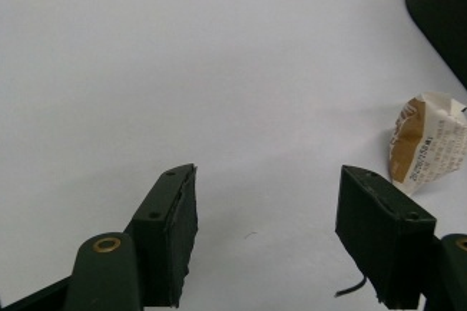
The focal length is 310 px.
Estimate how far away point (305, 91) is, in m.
0.163
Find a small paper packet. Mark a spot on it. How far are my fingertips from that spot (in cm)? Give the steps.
Where the fingertips would meet: at (267, 192), depth ≈ 11.4 cm
Small paper packet: at (429, 142), depth ≈ 13.2 cm
Ahead = object depth − fingertip depth = 13.2 − 11.4 = 1.8 cm
Right of the fingertips ≈ 7.1 cm
Down from the fingertips ≈ -2.0 cm
Total distance = √(ahead² + right² + down²) = √(1.8² + 7.1² + (-2.0)²) = 7.6 cm
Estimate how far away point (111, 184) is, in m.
0.136
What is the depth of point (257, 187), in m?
0.142
